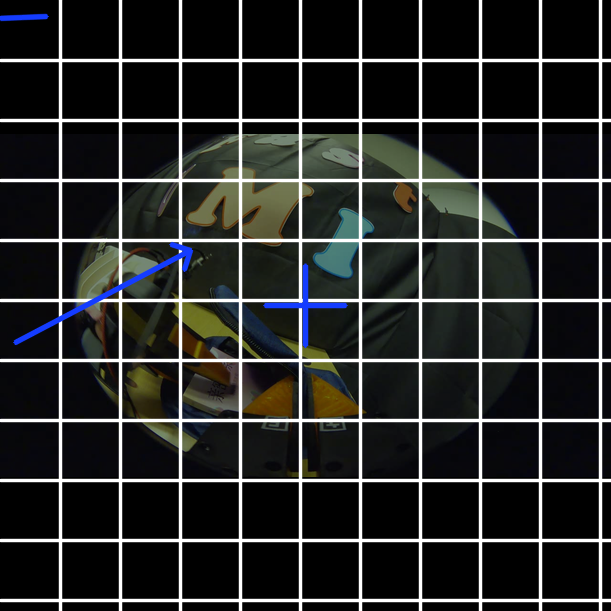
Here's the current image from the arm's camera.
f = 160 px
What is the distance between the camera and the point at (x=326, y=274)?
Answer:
53.2 centimeters
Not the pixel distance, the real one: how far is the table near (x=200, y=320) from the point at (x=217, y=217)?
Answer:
39.4 centimeters
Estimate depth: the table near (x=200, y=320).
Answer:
42.4 centimeters
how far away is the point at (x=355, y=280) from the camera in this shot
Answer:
56.2 centimeters
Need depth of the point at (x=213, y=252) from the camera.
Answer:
41.0 centimeters
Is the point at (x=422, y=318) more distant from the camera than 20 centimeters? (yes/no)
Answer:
yes
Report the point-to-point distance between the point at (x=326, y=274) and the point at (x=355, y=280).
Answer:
12.3 centimeters
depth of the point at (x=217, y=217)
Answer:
34.6 centimeters
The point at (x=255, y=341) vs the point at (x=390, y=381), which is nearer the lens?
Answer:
the point at (x=255, y=341)
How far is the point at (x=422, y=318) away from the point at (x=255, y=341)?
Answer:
79.3 centimeters
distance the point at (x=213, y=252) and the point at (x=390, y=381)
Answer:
101.5 centimeters
